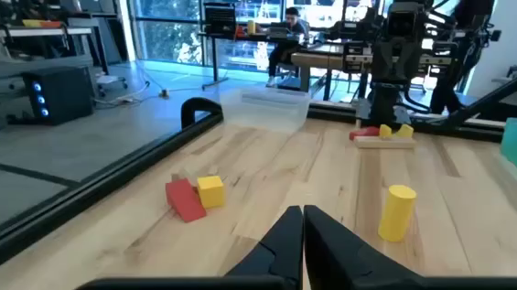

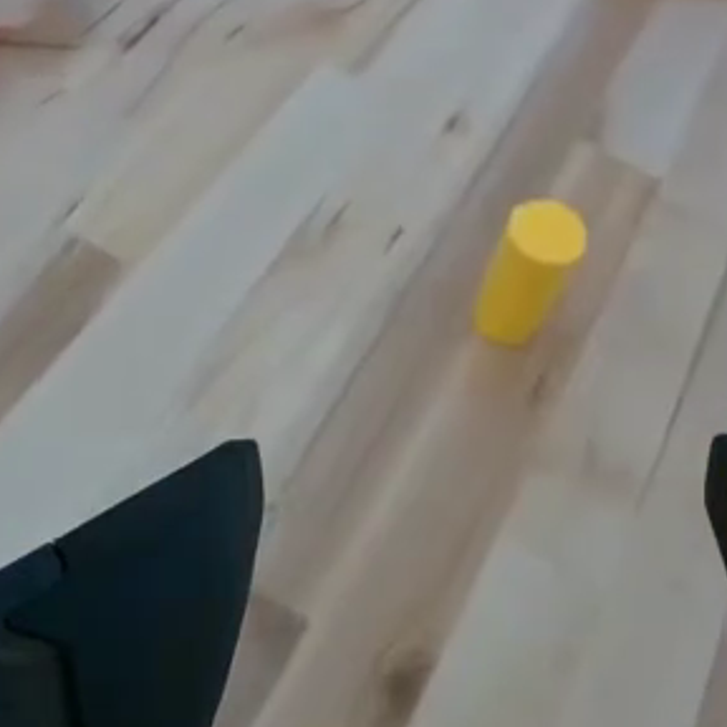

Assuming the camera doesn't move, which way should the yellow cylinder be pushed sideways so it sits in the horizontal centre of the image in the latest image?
Left
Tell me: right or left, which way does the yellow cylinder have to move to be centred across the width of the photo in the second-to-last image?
Left
